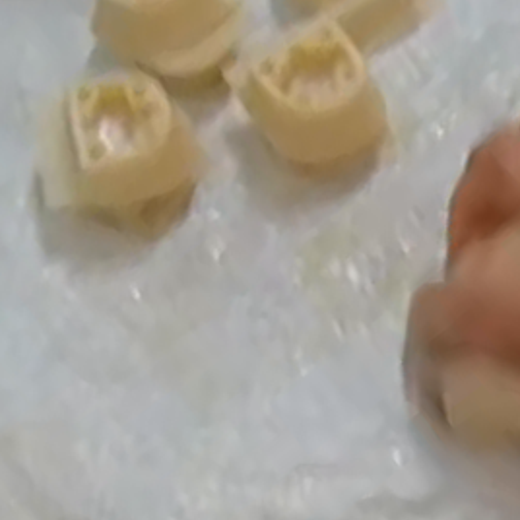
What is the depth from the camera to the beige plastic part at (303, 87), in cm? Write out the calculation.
Opposite edges: (278, 38), (355, 167)
Physical size across the view ≈ 4.6 cm
Size in pixels = √((355 - 278)² + (167 - 38)²) = 150 px
Focal length ≈ 1270 px
Distance from the camera = focal length × physical size / size in pixels = 1270 × 4.6 / 150 = 38.9 cm
